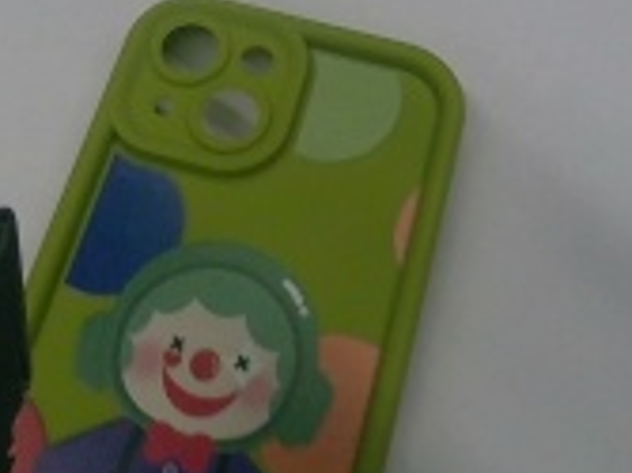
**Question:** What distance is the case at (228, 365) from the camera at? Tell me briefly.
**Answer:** Looking through the camera, the case at (228, 365) is about 16.0 cm away.

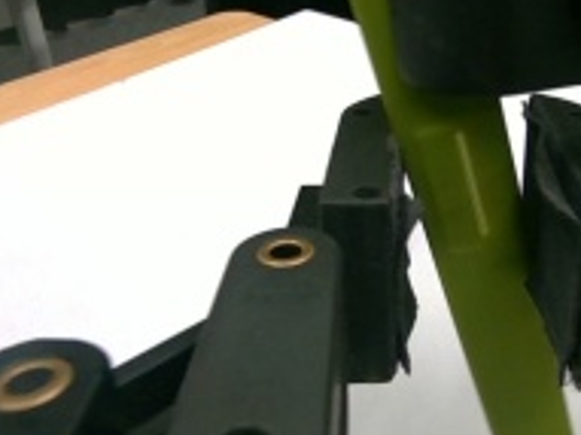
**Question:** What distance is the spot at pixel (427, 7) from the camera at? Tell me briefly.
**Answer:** Looking through the camera, the spot at pixel (427, 7) is about 6.5 cm away.

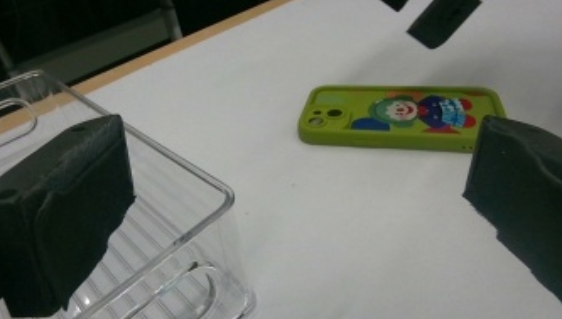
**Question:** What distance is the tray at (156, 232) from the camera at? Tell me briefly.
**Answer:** Looking through the camera, the tray at (156, 232) is about 23.2 cm away.

